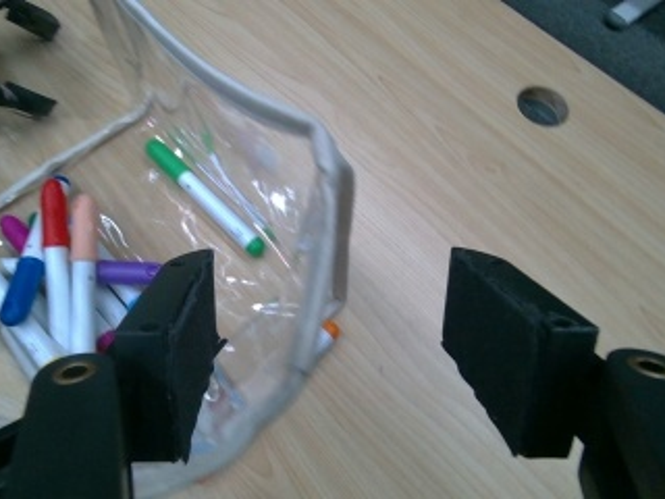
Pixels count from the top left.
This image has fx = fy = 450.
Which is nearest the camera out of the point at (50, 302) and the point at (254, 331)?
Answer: The point at (50, 302).
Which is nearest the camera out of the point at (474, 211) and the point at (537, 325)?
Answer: The point at (537, 325).
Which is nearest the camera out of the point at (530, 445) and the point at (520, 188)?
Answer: The point at (530, 445).
